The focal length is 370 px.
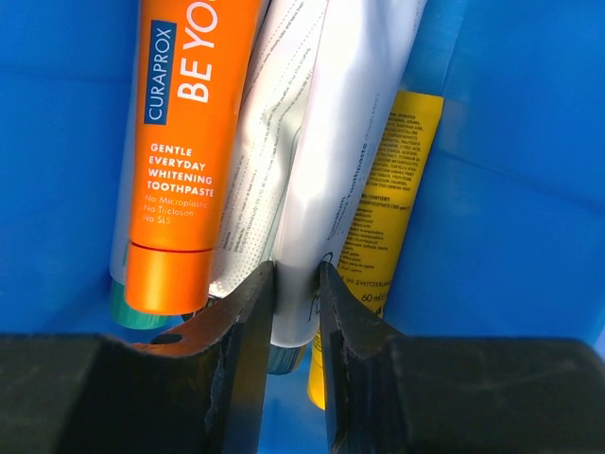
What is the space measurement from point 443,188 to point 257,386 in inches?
3.88

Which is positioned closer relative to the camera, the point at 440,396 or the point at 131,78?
the point at 440,396

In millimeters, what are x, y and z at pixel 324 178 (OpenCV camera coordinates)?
(5, -15, 123)

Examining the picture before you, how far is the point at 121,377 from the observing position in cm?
4.0

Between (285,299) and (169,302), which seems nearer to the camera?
(169,302)

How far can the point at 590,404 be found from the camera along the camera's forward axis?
30 mm

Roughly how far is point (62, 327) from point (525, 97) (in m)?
0.167

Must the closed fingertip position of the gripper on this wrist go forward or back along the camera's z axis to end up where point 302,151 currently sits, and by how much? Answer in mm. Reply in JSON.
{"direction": "back", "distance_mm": 24}

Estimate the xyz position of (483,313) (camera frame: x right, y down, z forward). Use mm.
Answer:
(51, 26, 108)

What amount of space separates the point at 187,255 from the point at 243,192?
32mm

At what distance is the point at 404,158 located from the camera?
153 millimetres

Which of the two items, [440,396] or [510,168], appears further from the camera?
[510,168]

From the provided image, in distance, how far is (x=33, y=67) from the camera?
0.091 m

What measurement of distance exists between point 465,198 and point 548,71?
45 mm

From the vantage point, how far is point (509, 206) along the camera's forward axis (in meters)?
0.104

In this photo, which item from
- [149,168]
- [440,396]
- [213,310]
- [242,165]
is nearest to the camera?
[440,396]

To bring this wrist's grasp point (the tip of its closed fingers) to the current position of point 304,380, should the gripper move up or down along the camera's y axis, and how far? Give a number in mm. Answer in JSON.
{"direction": "down", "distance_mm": 62}

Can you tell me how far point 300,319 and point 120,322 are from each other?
7.5cm

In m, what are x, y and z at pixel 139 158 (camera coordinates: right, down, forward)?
(-0.054, -0.021, 0.116)

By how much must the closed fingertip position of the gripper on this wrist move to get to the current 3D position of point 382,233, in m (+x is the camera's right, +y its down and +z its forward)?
(0.036, -0.015, 0.007)

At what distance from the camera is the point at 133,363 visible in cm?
4.2

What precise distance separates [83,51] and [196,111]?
0.036m

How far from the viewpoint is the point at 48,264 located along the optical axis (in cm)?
11.3

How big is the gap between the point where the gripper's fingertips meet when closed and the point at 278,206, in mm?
27

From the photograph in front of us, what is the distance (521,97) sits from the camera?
0.106 metres

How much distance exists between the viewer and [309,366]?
192 millimetres

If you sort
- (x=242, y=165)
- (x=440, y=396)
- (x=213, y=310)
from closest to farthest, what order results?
(x=440, y=396) → (x=213, y=310) → (x=242, y=165)
